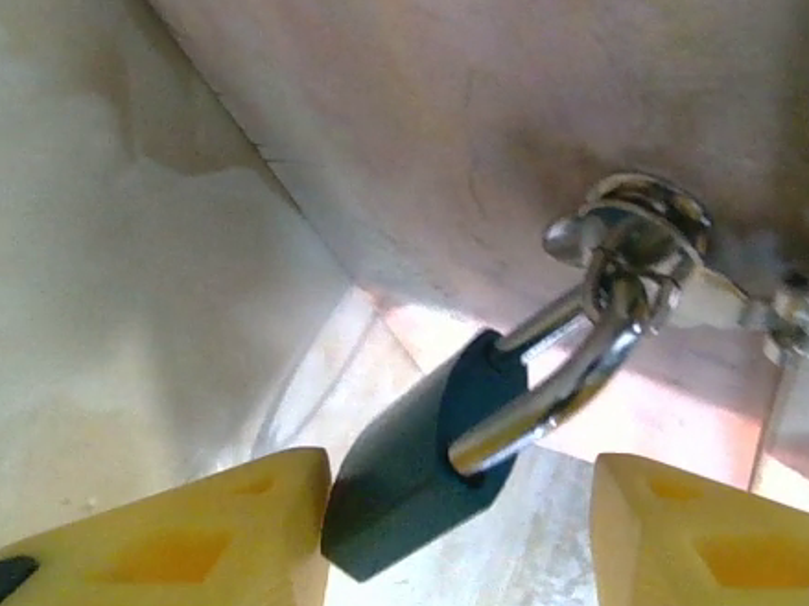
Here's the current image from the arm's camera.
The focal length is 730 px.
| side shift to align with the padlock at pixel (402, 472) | 7 millimetres to the left |
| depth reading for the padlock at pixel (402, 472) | 82 millimetres |
